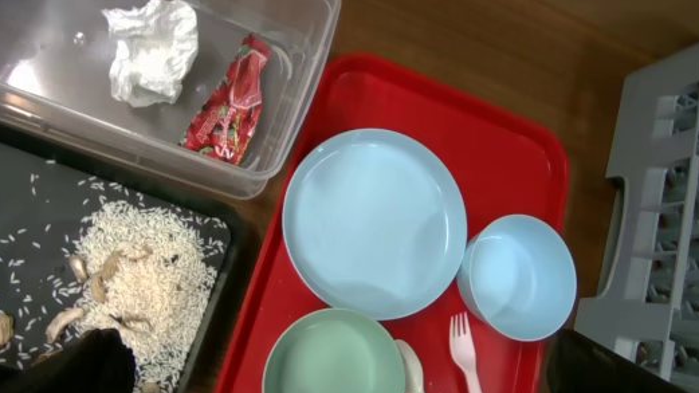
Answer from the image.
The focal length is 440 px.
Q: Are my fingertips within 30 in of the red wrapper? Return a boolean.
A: true
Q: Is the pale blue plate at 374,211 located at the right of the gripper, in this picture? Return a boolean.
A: true
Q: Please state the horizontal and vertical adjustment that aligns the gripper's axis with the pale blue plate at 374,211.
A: Move 1.3 in right and 5.2 in down.
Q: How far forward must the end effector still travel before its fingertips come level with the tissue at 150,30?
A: Around 12.6 in to go.
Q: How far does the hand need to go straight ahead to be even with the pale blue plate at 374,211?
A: Roughly 12.5 in.
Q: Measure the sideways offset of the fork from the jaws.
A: Roughly 4.7 in right for the fork.
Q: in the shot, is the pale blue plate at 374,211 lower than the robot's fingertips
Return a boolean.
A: False.
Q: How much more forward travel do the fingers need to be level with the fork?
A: The fork: 10.1 in.
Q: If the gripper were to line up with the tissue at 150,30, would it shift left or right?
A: I'd say left.
